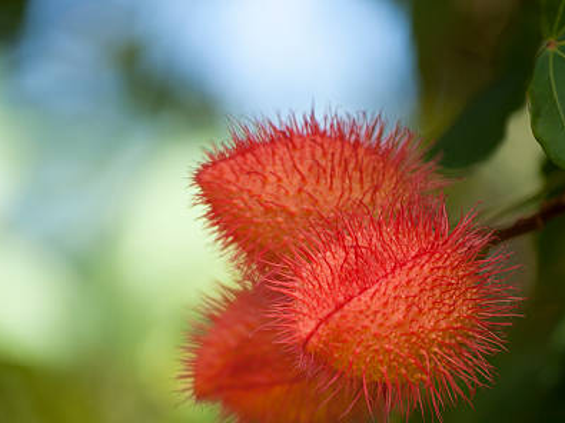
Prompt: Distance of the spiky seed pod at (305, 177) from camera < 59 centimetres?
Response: yes

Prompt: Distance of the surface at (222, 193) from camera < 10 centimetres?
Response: no

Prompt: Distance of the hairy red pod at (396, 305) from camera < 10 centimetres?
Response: no

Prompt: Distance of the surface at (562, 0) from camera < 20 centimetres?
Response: no

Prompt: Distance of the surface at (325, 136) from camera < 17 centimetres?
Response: no

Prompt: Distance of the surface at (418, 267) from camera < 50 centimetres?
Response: yes

